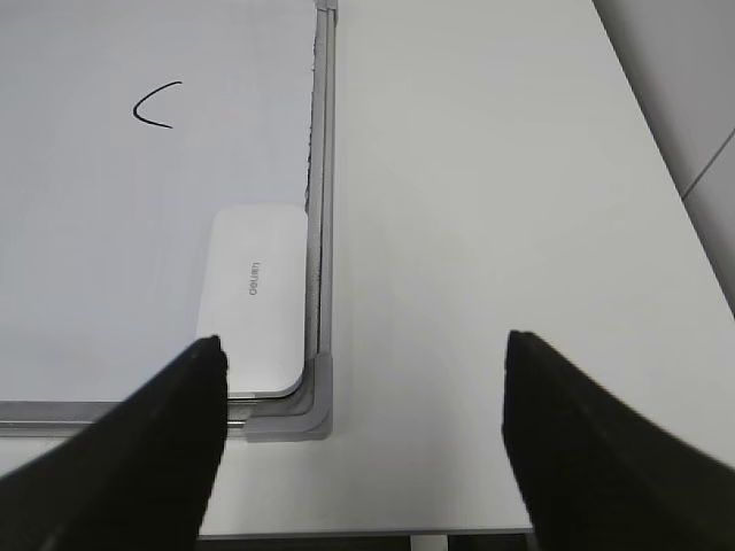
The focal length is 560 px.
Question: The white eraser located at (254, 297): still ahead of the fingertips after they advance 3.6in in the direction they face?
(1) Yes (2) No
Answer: 1

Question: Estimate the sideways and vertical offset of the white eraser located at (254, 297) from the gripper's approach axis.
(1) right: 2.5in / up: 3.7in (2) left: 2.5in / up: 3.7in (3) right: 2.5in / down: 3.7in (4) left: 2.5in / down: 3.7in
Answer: 4

